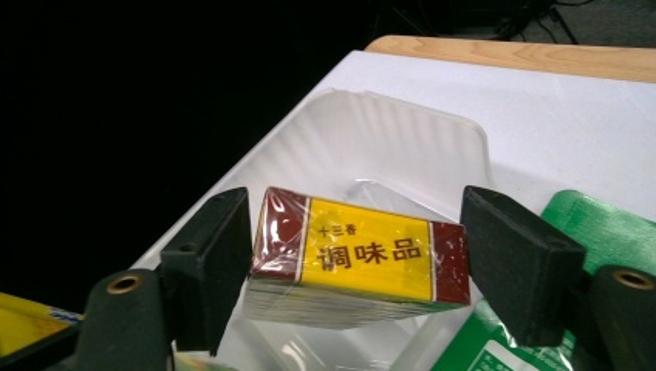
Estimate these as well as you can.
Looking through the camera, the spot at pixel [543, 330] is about 7 centimetres away.
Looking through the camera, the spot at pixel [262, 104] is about 114 centimetres away.
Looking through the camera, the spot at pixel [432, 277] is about 9 centimetres away.
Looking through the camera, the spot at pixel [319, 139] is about 26 centimetres away.
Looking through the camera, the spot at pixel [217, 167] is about 112 centimetres away.
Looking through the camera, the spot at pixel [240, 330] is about 25 centimetres away.
